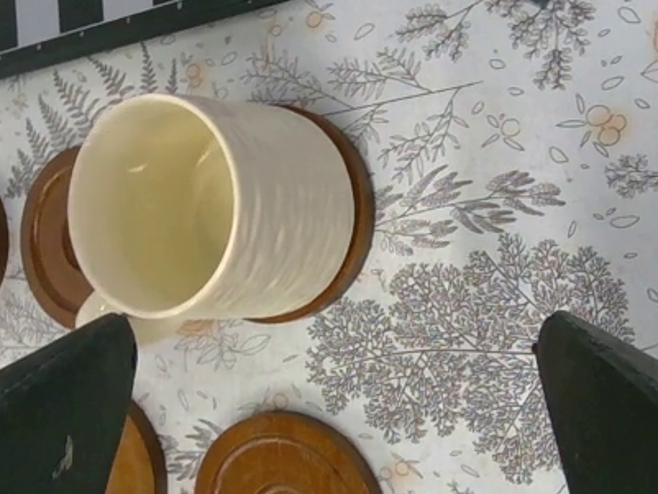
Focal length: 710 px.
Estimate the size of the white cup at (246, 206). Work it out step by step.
Actual span ≈ 12.3 cm
Endpoints: (68, 206), (353, 206)
Span in the image = 353 - 68 = 285 px
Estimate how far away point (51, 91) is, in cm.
44.4
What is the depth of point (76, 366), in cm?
11.7
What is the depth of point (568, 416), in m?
0.131
